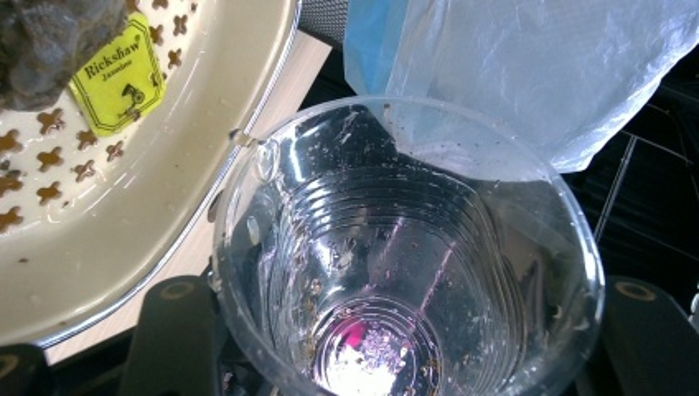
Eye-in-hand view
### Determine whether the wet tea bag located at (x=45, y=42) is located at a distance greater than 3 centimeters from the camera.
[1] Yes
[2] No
[1] Yes

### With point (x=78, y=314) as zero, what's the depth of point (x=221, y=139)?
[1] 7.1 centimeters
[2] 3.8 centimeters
[2] 3.8 centimeters

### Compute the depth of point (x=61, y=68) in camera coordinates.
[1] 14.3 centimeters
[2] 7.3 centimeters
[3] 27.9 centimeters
[2] 7.3 centimeters

